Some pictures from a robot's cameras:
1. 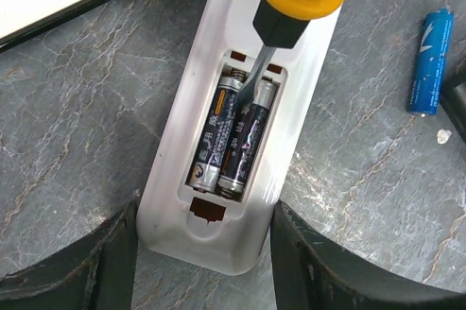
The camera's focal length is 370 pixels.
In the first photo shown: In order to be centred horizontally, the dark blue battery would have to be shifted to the left.
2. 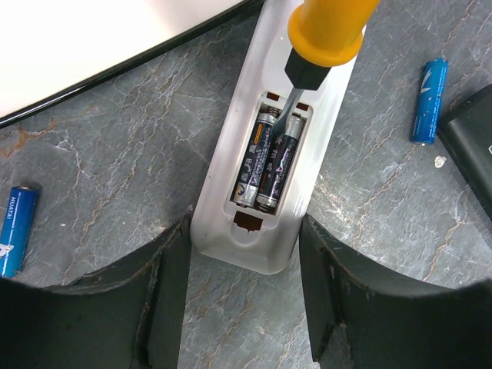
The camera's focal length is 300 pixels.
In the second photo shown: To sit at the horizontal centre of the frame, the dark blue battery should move left.
